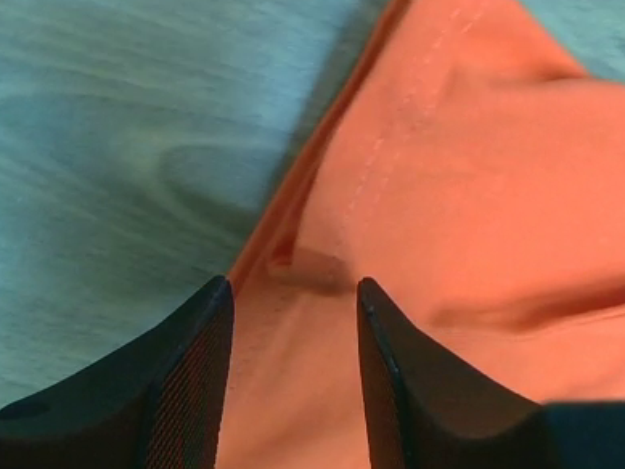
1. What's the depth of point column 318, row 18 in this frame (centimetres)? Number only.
14.5
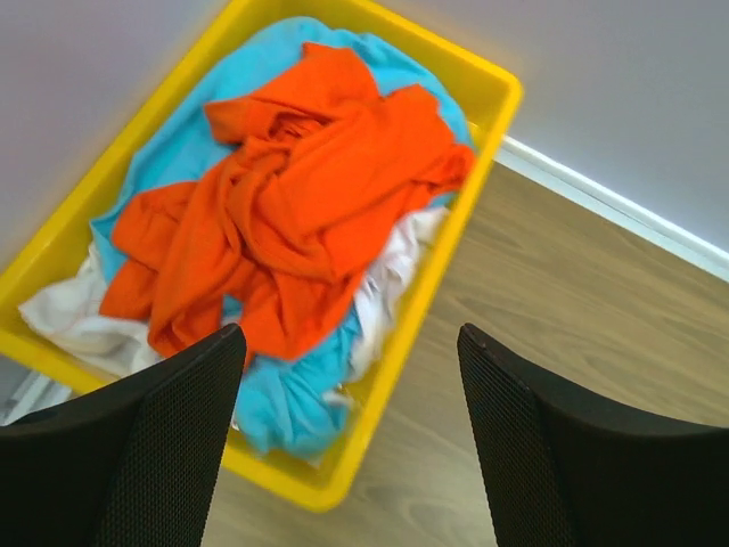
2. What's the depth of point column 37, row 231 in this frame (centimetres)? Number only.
28.7
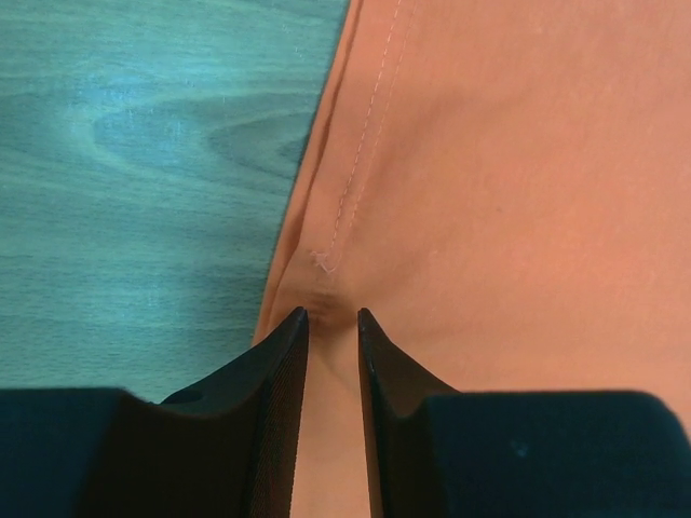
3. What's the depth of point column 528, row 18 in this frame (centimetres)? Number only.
14.2
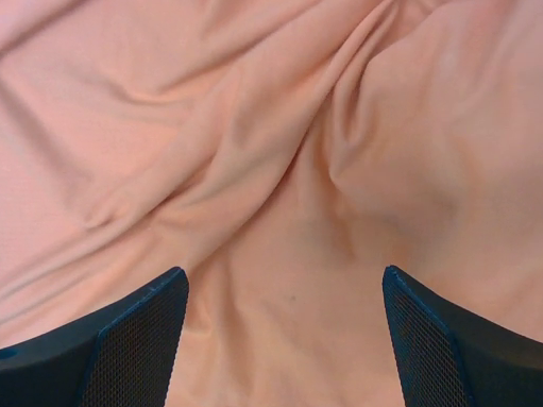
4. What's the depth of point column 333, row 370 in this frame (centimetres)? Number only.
22.8
